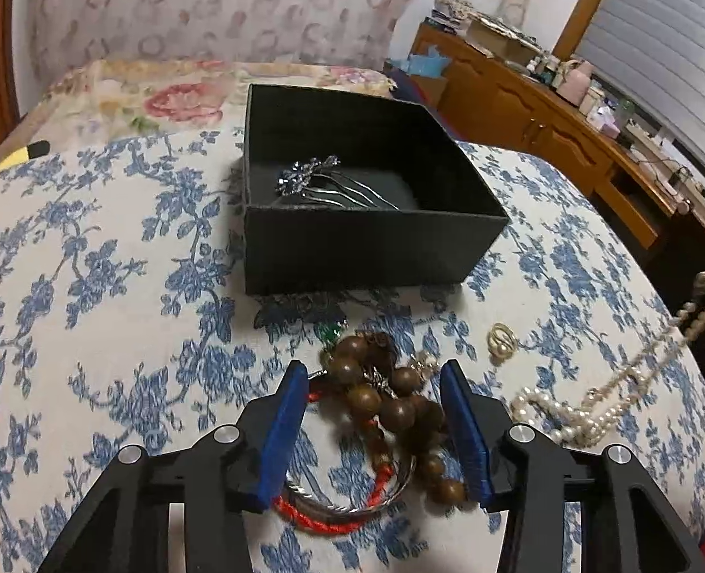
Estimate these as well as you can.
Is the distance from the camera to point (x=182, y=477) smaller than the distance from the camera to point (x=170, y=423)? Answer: Yes.
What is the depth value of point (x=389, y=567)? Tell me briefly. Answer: 0.100 m or so.
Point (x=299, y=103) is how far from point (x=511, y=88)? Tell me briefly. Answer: About 1.537 m, straight-line.
